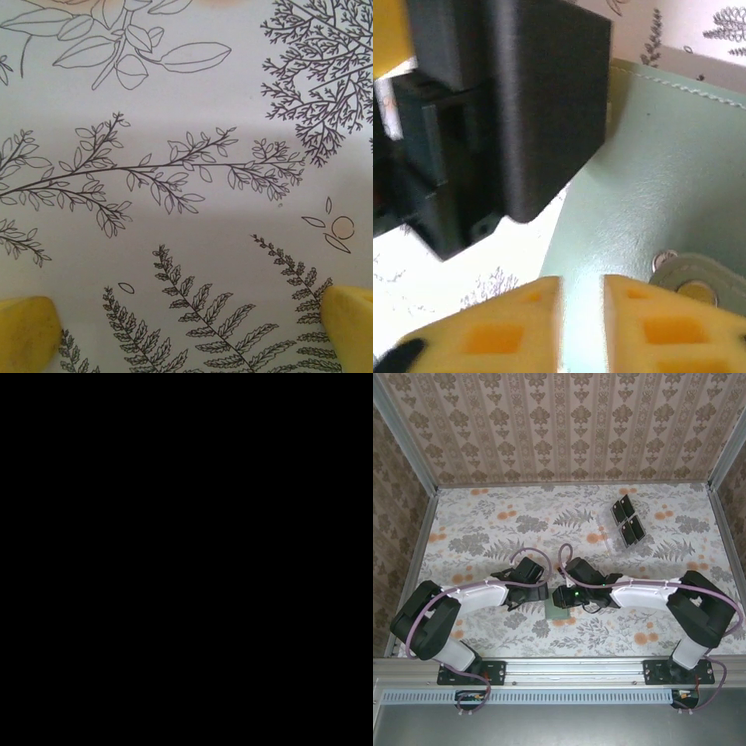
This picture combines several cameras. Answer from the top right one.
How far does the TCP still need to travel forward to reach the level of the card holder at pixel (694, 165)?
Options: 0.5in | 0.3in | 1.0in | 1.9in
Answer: 1.0in
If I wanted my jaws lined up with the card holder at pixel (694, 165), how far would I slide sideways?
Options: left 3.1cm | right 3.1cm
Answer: right 3.1cm
